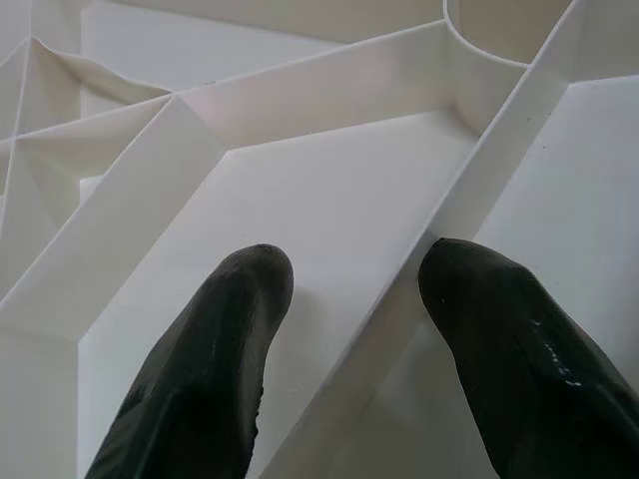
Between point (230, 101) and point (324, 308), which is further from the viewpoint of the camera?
point (230, 101)

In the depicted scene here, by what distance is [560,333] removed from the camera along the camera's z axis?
6.0 centimetres

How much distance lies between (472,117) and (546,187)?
33mm

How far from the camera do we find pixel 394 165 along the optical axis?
0.458 feet

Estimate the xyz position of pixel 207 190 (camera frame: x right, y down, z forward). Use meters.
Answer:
(-0.050, -0.022, 0.178)

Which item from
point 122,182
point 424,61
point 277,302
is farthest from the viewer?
point 122,182

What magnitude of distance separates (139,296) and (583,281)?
152mm

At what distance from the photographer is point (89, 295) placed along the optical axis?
0.528 feet

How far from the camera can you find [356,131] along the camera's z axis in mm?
156

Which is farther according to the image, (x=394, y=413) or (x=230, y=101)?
(x=230, y=101)

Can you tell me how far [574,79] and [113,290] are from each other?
0.18 meters

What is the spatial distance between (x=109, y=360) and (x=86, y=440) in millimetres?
27

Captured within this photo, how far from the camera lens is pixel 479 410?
0.07 meters

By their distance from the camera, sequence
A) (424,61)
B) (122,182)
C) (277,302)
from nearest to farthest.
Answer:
(277,302) → (424,61) → (122,182)

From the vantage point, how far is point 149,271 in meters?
0.17

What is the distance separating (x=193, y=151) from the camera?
0.18 m

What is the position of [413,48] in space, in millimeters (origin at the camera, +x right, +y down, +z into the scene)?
(28, -58, 122)

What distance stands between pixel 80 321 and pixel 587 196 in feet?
0.59

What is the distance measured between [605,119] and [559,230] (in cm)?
3.8

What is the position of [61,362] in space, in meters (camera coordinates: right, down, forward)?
(-0.095, 0.045, 0.149)

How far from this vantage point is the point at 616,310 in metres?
0.09

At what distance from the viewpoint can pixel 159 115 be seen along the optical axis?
172 millimetres

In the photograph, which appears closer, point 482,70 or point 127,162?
point 482,70
